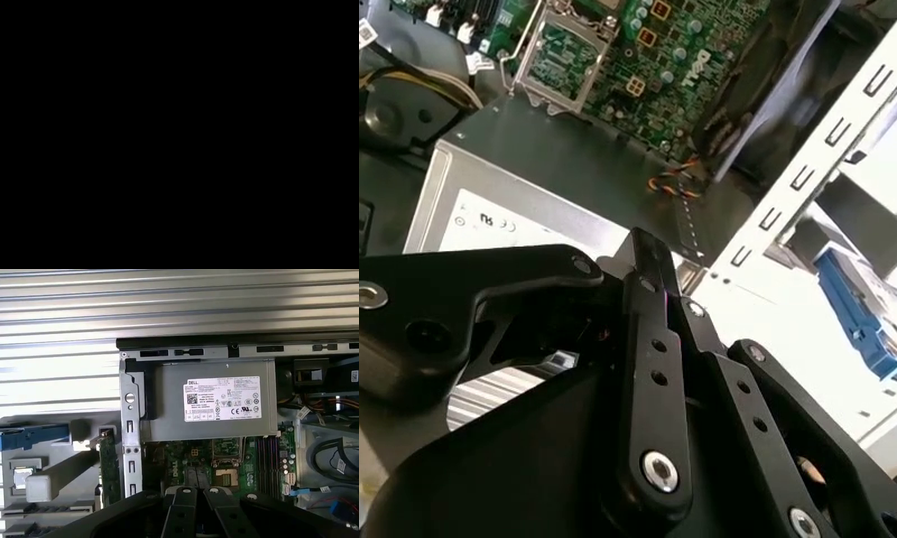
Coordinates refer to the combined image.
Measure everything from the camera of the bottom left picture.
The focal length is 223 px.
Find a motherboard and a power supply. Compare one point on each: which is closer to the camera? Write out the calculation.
Motherboard: at (184, 460), depth ≈ 35.9 cm
Power supply: at (212, 404), depth ≈ 22.3 cm
Compare the depths: 22.3 < 35.9
Answer: power supply
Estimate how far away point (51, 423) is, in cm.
37.6
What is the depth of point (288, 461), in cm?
36.2
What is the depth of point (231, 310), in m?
0.373
